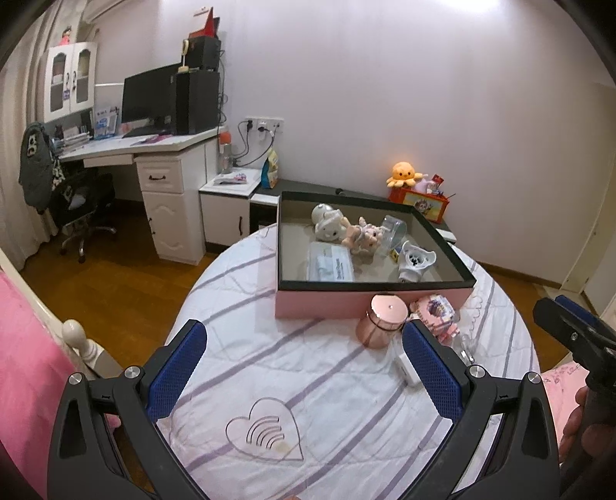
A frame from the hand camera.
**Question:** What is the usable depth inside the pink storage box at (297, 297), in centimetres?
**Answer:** 5.3cm

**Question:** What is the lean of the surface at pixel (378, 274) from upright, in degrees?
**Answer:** 89 deg

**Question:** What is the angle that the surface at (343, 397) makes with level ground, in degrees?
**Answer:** 0 deg

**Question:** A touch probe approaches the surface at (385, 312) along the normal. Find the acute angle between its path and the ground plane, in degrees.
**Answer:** 86 deg

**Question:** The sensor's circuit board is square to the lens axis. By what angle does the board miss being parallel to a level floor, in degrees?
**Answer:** 54 deg

